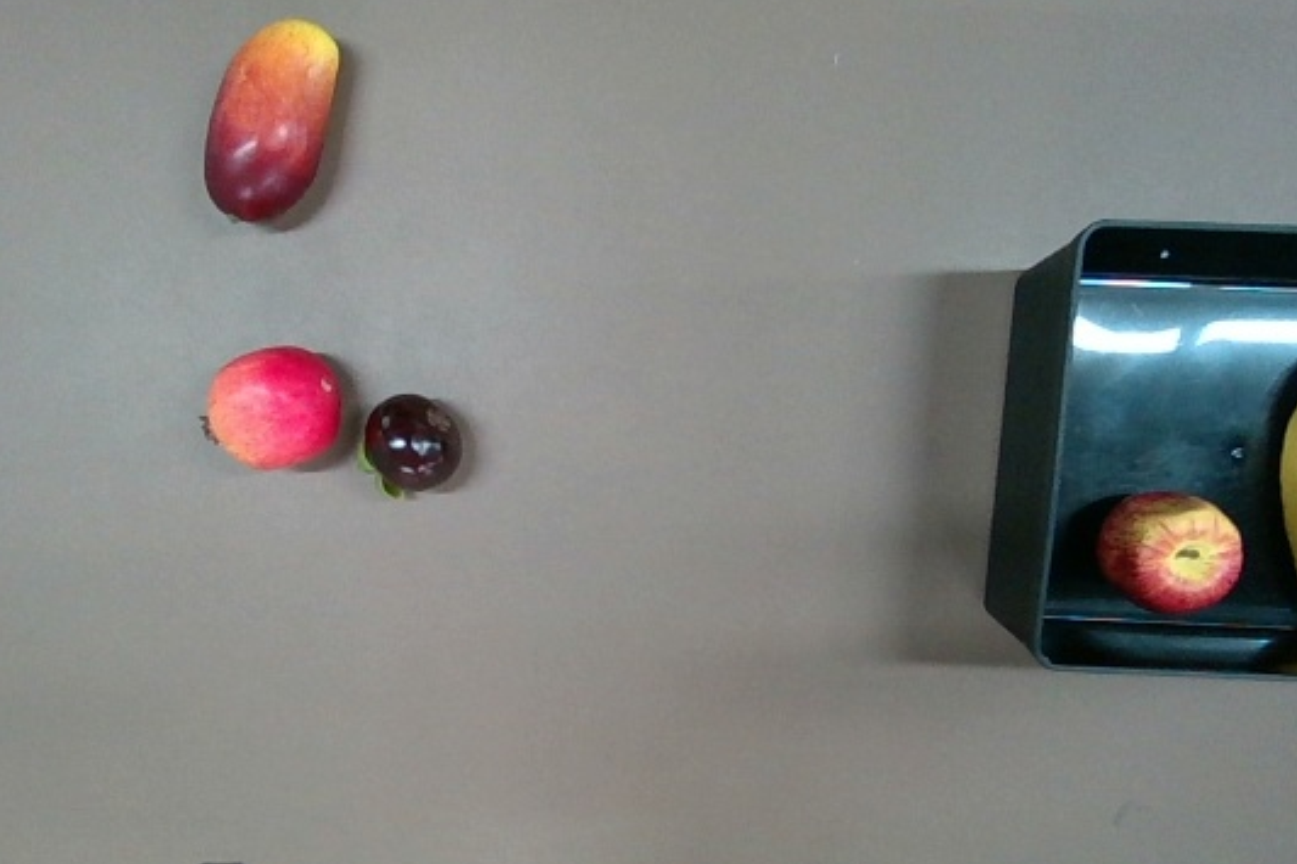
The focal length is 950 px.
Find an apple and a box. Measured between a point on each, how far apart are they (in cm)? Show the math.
Apple: pixel (1166, 553), depth: about 54.8 cm
Box: pixel (1028, 453), depth: about 54.8 cm
Gap in the image plane: about 10.1 cm
Depth gap = 54.8 - 54.8 = 0.0 cm
Distance = sqrt(gap in the image plane^2 + depth gap^2) = sqrt(10.1^2 + 0.0^2) = 10.1 cm
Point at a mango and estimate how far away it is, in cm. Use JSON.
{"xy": [273, 118], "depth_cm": 54.5}
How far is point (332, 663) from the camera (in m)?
0.649
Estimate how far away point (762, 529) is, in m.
0.620
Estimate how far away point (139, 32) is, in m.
0.591
